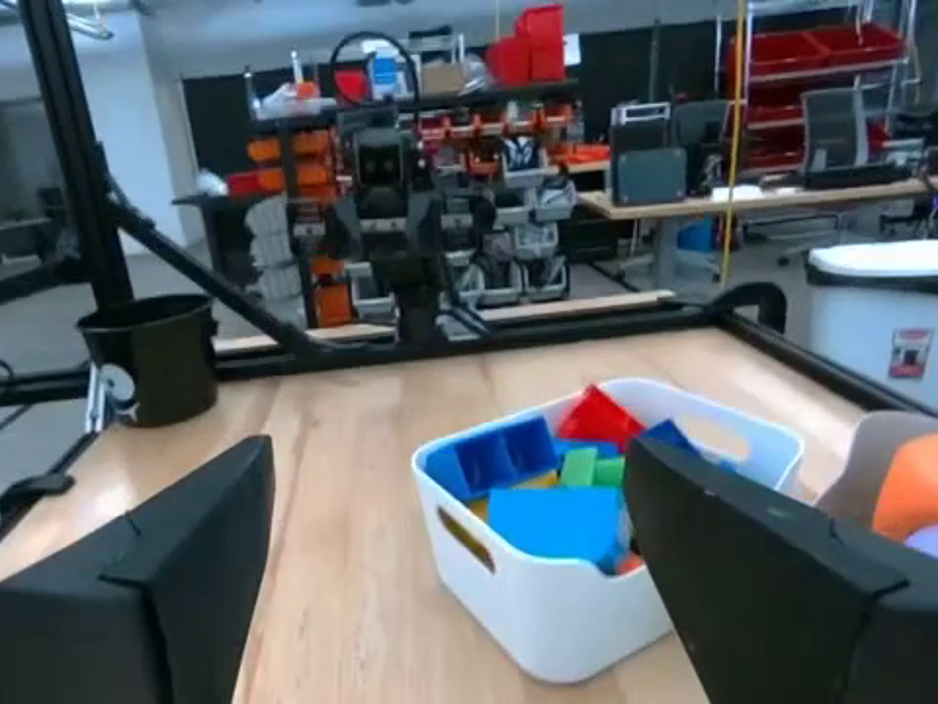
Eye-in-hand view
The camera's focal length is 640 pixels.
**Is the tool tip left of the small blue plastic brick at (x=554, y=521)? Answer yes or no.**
yes

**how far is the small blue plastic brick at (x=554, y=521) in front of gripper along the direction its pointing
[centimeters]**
16.4 cm

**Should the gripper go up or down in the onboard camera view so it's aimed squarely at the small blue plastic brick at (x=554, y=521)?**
down

